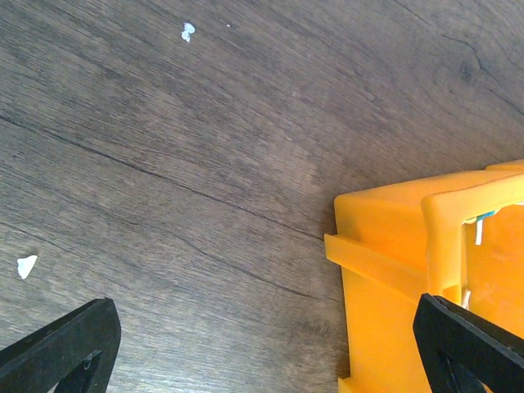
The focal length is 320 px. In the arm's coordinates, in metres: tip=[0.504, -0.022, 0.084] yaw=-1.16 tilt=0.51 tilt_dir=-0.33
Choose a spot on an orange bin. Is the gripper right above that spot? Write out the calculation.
Orange bin: at (409, 278)
Going straight down, the gripper lands at: (218, 259)
Gap right in the picture ~ 0.058 m
Gap up in the picture ~ 0.003 m
Picture right, in the arm's axes = (cos(yaw), sin(yaw)) = (cos(-1.16), sin(-1.16)) = (0.399, -0.917)
Picture up, in the arm's axes = (-sin(yaw), cos(yaw)) = (0.917, 0.399)
Move = gap right * picture right + gap up * picture up = 0.058 * (0.399, -0.917) + 0.003 * (0.917, 0.399) = (0.026, -0.052) m
Target = tip + move = (0.504, -0.022) + (0.026, -0.052) = (0.530, -0.074) m
Distance to move = sqrt(0.026**2 + (-0.052)**2) = 0.058 m
Lined up (within 0.02 m)? 0.058 >= 0.02, so no
